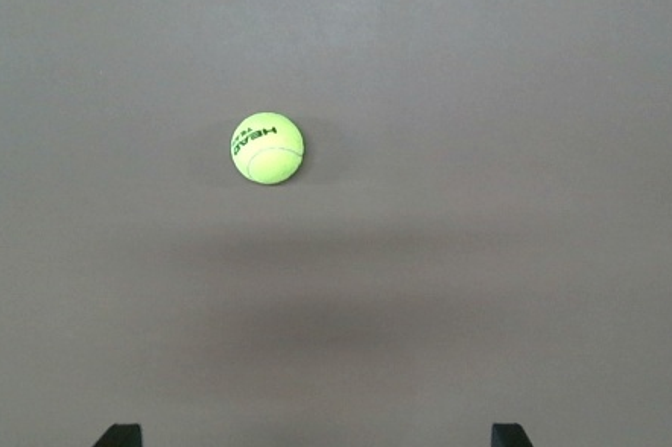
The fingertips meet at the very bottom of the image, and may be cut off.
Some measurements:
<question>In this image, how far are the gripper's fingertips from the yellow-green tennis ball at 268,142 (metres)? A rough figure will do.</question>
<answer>The yellow-green tennis ball at 268,142 is 0.38 meters away.</answer>
